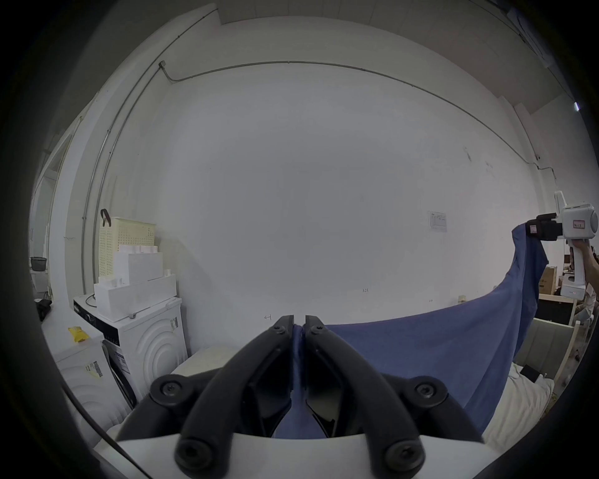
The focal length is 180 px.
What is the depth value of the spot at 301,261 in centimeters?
112.6 cm
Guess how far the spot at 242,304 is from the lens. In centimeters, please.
109.7 cm
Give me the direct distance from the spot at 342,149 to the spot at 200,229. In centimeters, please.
118.0 cm
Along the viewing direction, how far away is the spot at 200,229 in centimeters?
112.8 cm
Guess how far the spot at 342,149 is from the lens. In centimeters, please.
117.7 cm
